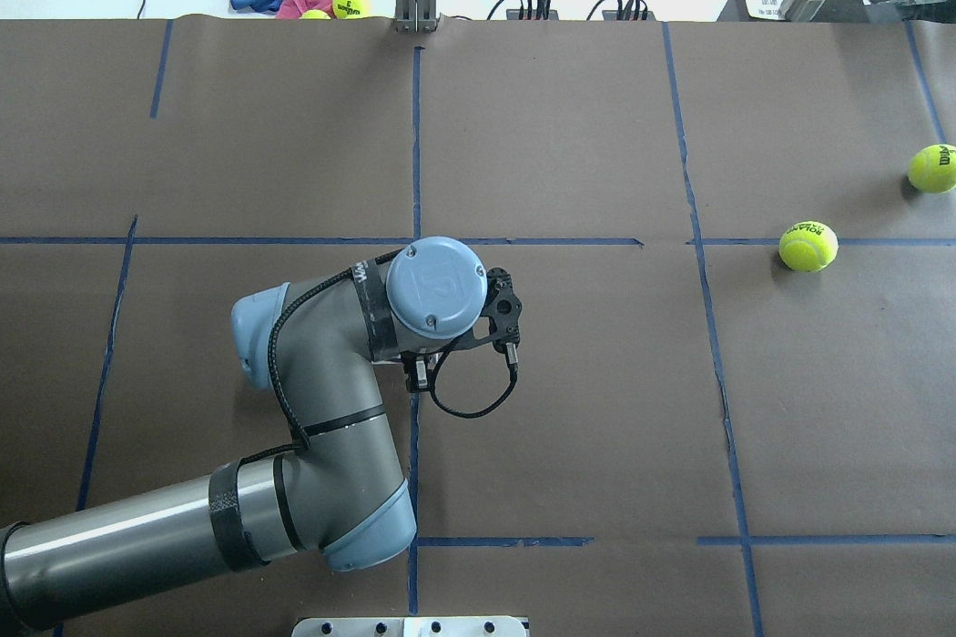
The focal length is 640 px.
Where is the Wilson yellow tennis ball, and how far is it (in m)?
(935, 167), 0.890 m
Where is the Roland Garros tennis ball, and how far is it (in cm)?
(805, 246), 83.6 cm
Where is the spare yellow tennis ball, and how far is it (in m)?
(347, 4), 1.121 m
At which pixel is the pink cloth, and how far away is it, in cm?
(298, 2), 115.8 cm
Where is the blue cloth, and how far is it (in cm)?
(242, 1), 117.4 cm
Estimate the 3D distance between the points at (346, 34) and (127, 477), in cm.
73.9
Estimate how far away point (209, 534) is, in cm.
46.8
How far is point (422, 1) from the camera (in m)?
0.975
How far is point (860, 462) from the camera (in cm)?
79.3
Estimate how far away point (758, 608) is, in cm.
73.3
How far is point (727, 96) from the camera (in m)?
0.985
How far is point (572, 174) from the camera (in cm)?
94.0
